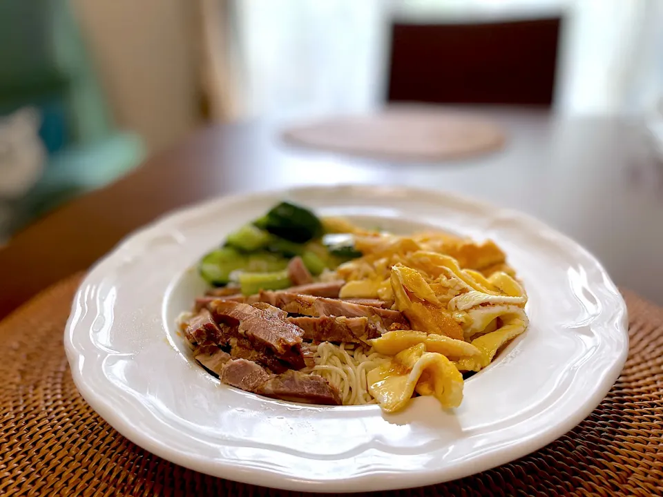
longest dimension the round beige placemat at pixel (401, 134)
Roughly is fine.
=> 37 centimeters
The round beige placemat at pixel (401, 134) is how far from the camera? Roughly is fine.
=> 136 centimeters
